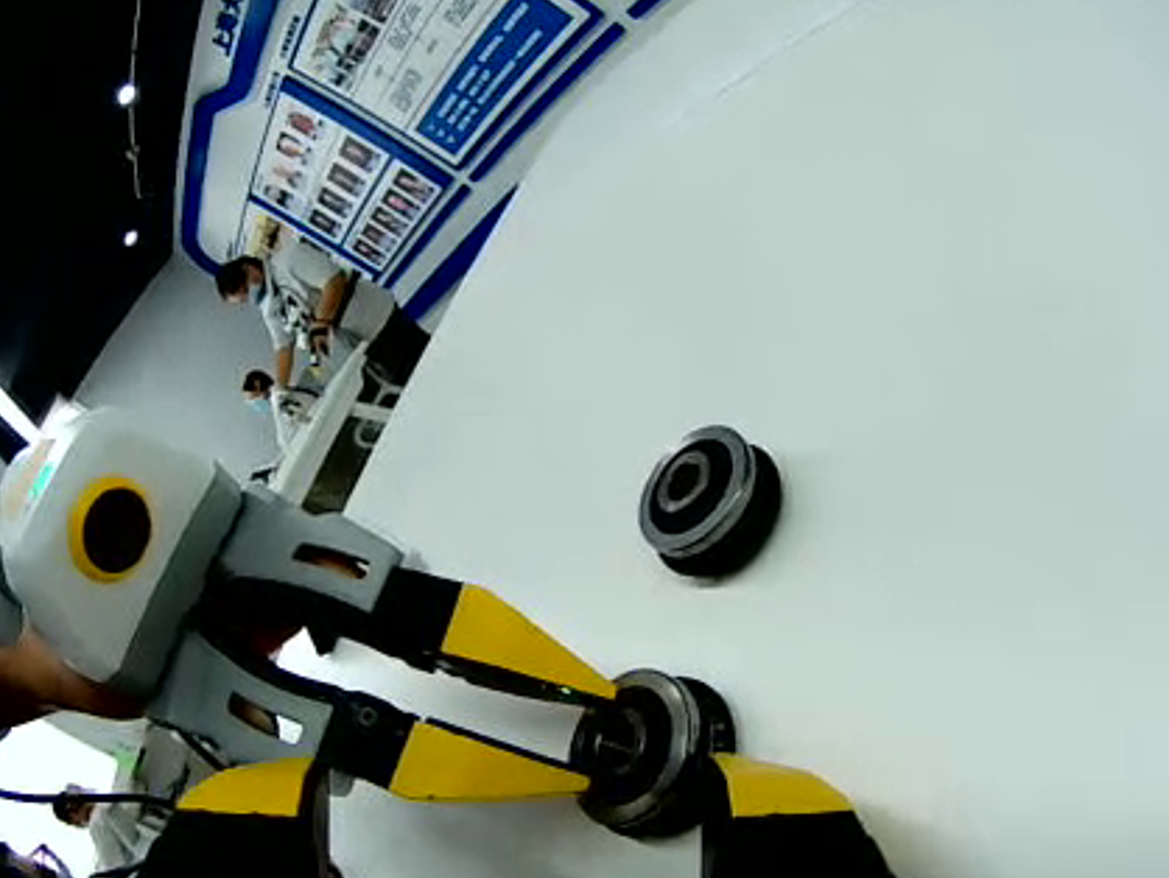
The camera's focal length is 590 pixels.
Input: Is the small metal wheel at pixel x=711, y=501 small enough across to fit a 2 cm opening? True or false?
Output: false
